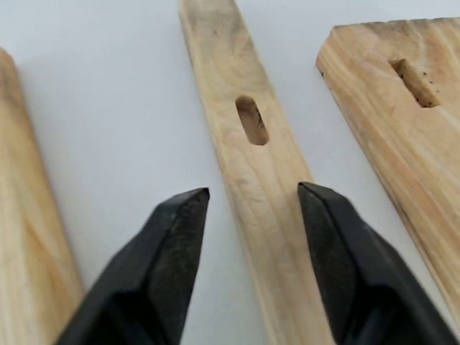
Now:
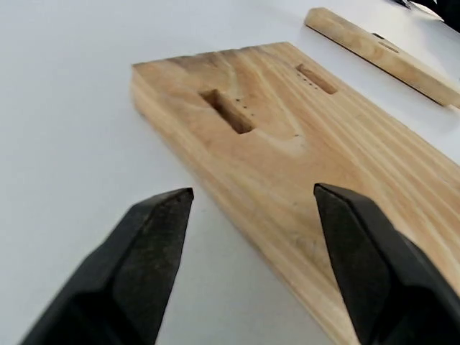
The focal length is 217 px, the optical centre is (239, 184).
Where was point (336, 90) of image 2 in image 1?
out of view
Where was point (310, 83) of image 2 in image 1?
out of view
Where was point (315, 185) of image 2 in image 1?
on the gripper
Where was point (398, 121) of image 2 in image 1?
out of view
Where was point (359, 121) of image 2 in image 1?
out of view
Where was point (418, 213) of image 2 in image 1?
out of view
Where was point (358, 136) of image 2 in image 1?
out of view
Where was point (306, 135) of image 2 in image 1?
out of view
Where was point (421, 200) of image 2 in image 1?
out of view
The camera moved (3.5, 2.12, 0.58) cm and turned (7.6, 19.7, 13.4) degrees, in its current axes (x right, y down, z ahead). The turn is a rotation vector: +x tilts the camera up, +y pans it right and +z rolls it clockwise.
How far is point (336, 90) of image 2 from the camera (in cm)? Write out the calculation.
Match in image 1: out of view, so can't triangulate
Estimated depth ≈ 18.5 cm
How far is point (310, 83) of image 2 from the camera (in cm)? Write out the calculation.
Match in image 1: out of view, so can't triangulate
Estimated depth ≈ 17.9 cm
